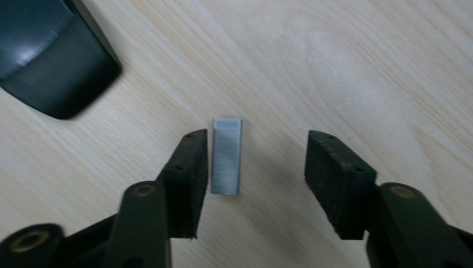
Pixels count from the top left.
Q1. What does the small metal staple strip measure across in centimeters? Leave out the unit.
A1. 1.1

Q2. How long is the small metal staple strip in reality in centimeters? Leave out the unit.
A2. 3.3

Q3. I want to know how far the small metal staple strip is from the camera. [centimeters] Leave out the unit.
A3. 9.6

